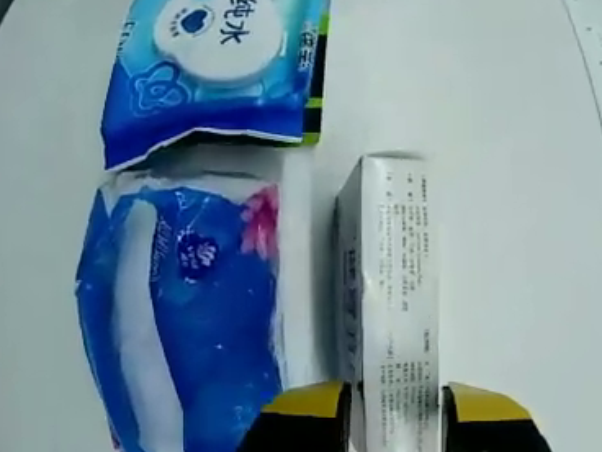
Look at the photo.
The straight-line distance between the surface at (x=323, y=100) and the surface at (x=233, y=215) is 4 in.
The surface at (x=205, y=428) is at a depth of 4 in.
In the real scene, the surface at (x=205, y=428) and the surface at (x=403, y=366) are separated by 3 in, point to point.
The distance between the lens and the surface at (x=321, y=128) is 7 in.
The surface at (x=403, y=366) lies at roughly 4 in from the camera.
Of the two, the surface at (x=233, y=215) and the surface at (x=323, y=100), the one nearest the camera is the surface at (x=233, y=215).
